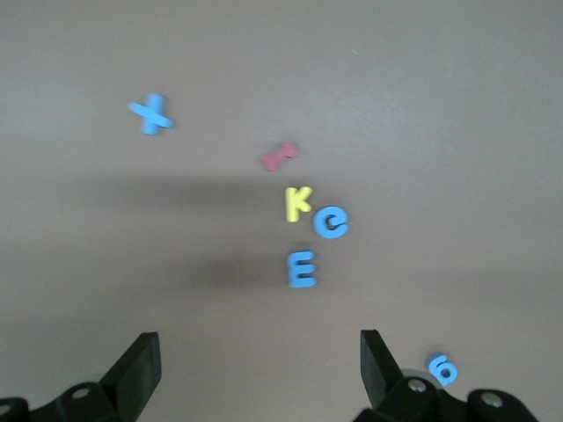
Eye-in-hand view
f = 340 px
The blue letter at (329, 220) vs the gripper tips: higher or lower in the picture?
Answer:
higher
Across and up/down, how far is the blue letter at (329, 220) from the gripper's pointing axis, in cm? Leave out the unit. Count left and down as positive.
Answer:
(-5.7, -3.2)
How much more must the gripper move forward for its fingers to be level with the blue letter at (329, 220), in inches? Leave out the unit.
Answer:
6.9
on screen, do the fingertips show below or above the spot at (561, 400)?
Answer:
above
